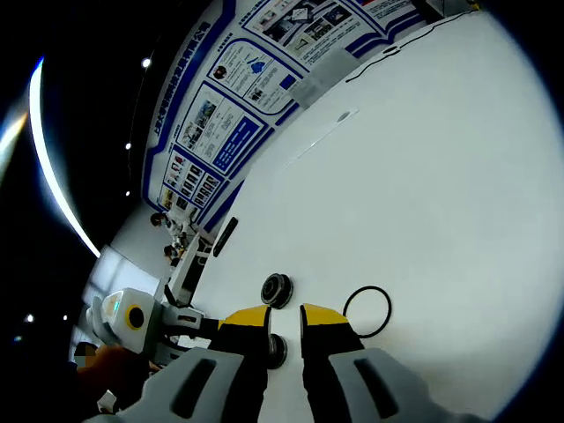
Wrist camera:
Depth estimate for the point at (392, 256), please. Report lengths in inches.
Approximately 5.3 in.
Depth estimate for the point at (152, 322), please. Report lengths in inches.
Approximately 5.5 in.
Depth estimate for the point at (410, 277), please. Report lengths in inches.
Approximately 4.4 in.
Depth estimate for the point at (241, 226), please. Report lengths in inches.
Approximately 21.7 in.
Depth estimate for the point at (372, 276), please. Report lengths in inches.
Approximately 5.5 in.
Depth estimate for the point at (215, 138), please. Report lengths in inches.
Approximately 90.5 in.
